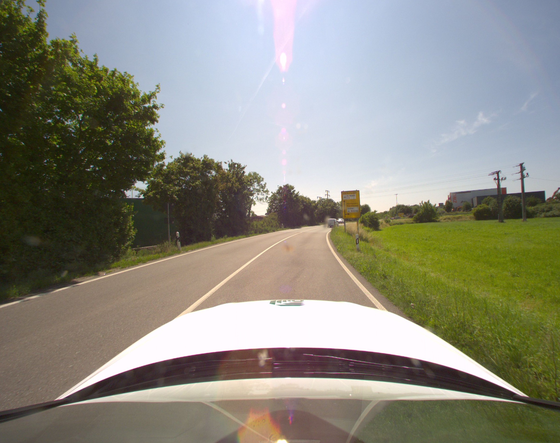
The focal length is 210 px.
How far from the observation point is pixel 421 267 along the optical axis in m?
9.21

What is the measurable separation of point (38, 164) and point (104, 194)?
209cm

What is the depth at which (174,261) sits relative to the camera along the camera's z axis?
794 centimetres

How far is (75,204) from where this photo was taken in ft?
24.3

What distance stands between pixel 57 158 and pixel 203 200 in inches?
483

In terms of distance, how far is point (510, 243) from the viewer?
1697cm

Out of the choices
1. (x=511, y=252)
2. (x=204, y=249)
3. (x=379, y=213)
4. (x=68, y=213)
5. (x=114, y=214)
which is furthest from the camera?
(x=379, y=213)

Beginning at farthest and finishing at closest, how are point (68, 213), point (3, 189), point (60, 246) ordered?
point (68, 213), point (60, 246), point (3, 189)

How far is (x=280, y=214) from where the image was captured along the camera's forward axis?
4084 centimetres

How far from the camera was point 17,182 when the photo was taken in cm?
613

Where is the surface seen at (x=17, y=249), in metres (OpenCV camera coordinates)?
(-7.13, 0.76, 5.61)

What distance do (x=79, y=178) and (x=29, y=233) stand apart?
7.71 feet

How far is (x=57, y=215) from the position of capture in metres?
7.04

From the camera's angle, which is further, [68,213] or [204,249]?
[204,249]

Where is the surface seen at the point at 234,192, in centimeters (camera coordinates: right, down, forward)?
(-507, -286, 2168)

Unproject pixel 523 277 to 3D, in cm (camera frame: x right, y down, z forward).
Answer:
(984, 232, 860)

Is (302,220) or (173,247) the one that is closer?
(173,247)

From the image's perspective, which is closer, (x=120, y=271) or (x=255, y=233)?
(x=120, y=271)

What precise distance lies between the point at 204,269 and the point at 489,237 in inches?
1129

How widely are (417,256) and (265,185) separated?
20.5 meters

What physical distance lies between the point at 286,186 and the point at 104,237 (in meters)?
35.9

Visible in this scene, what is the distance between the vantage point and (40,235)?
6294 mm

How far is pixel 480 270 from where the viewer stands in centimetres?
964
